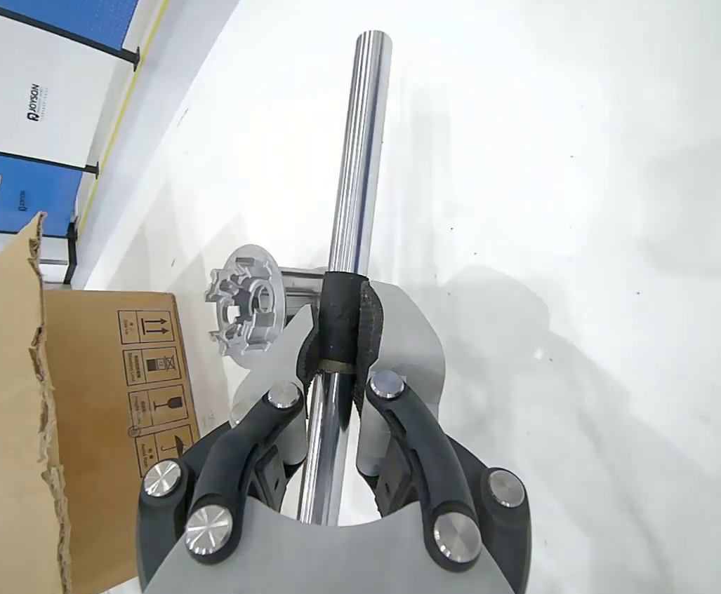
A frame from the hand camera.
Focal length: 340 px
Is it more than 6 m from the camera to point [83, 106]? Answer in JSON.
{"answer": false}
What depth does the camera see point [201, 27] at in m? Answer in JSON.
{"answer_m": 1.72}
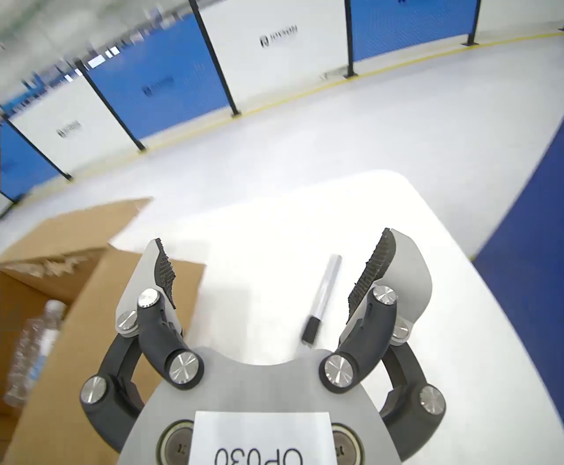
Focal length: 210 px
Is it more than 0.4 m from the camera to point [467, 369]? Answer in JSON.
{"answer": false}
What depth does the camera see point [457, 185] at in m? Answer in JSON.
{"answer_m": 1.07}
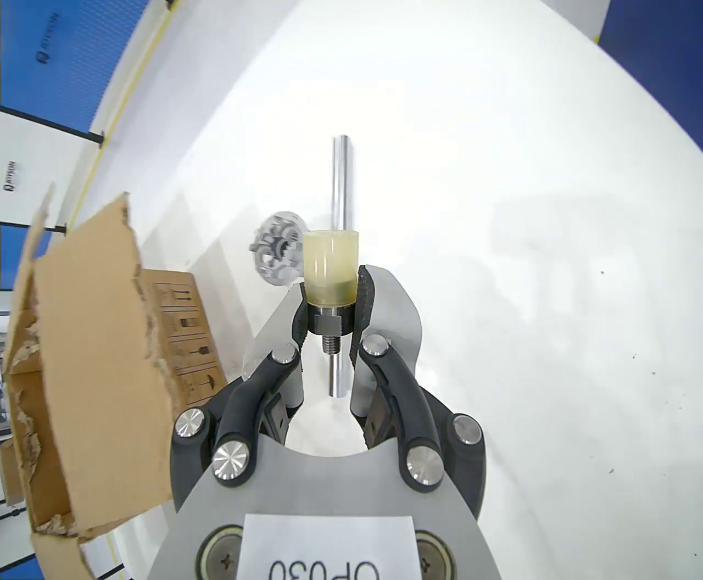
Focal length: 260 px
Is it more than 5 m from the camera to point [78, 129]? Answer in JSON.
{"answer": false}
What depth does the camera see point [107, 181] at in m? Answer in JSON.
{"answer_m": 2.24}
